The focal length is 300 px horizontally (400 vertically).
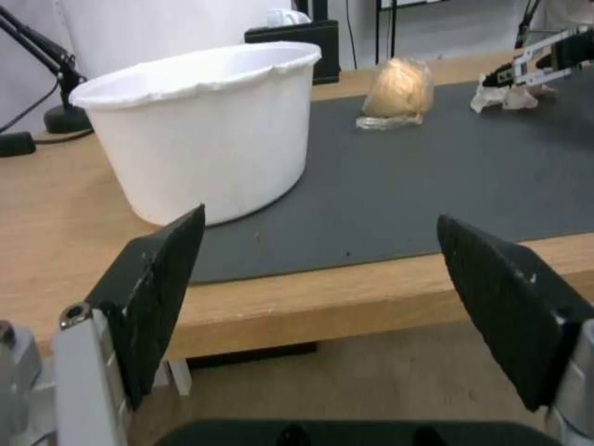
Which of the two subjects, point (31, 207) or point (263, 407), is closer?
point (31, 207)

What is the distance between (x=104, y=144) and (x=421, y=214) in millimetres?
263

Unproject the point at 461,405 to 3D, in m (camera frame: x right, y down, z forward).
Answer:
(0.518, 0.427, 0.930)

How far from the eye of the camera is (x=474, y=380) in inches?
38.76

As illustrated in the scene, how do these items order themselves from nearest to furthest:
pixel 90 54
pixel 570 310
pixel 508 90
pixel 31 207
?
pixel 570 310 < pixel 31 207 < pixel 508 90 < pixel 90 54

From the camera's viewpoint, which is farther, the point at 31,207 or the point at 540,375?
the point at 31,207

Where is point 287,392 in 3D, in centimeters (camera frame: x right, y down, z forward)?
(-2.8, 43.0, 101.8)

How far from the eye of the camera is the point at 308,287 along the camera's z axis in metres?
0.208

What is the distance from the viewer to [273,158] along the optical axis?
0.257 m

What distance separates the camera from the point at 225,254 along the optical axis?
9.33 inches

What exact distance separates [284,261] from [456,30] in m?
3.331

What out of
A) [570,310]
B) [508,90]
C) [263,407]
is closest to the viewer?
[570,310]

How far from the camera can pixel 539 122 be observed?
1.205 feet

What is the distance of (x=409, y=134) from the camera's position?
380 millimetres

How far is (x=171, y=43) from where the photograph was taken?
28.65 inches

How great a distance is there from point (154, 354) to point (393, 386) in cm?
104.8

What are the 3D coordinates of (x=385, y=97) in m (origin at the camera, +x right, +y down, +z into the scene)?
(0.117, -0.124, 0.396)

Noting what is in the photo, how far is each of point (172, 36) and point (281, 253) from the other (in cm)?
66.8

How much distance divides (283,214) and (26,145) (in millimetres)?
476

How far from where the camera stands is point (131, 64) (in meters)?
0.736

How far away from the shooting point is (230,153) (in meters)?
0.233

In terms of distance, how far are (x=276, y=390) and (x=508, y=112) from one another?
35.30 inches

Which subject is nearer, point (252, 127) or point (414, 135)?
point (252, 127)
